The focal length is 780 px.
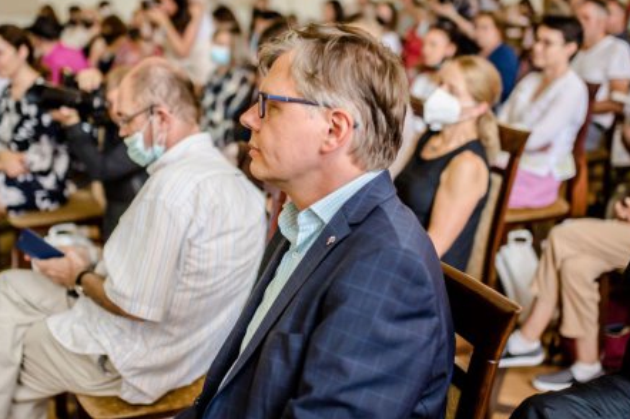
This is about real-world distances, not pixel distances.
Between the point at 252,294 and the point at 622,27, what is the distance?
5897 mm

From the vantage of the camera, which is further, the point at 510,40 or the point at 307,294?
the point at 510,40

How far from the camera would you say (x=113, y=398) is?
193cm

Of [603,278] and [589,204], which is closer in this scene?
[603,278]

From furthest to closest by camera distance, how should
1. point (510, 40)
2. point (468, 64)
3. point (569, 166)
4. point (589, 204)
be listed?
point (510, 40) → point (589, 204) → point (569, 166) → point (468, 64)

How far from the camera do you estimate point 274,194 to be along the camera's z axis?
226 cm

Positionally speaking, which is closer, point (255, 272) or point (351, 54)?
point (351, 54)

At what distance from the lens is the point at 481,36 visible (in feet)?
15.7

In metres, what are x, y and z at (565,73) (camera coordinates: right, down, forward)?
(1.19, -0.65, 3.76)

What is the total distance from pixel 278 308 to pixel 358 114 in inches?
13.0

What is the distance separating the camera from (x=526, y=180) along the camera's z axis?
340 centimetres

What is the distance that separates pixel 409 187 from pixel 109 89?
1.20 metres

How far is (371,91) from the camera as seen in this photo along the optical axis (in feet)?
4.07

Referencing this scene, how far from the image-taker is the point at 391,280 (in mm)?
1114

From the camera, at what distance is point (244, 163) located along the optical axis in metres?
2.43

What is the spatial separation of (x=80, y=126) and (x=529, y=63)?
139 inches

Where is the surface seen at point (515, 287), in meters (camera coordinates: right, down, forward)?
(0.79, 0.31, 3.12)

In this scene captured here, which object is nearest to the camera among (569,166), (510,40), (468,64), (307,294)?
(307,294)

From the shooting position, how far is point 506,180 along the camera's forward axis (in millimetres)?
2560

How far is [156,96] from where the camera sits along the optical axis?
2.16 metres

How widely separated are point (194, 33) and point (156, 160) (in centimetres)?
367

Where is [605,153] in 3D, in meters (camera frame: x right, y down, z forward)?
(1.62, -0.32, 4.43)

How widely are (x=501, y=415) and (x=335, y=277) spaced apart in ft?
5.63
